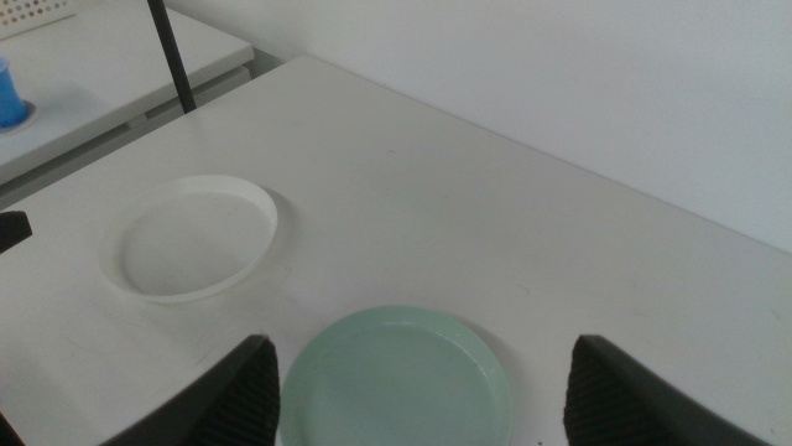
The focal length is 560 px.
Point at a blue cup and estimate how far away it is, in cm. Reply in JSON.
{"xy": [10, 92], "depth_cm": 75.4}
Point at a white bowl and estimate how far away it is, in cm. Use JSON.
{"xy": [192, 236], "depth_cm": 62.1}
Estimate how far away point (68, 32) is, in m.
0.98
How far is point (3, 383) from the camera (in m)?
0.50
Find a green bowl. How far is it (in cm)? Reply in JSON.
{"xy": [396, 379], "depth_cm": 48.1}
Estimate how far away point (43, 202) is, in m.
0.69
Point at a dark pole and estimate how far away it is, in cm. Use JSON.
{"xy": [173, 56], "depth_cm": 76.5}
